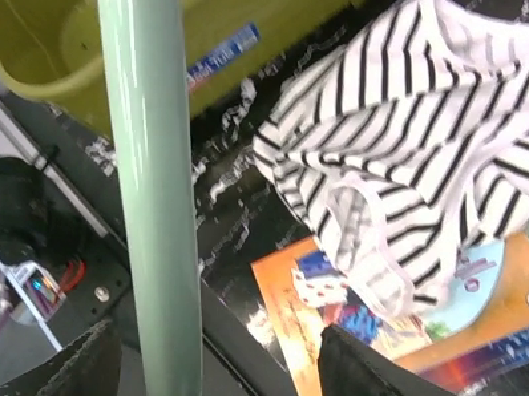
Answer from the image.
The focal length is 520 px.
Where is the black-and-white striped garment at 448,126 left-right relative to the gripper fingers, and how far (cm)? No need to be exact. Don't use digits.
Eighteen centimetres right.

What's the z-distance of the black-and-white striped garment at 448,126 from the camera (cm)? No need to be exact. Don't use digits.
Forty centimetres.

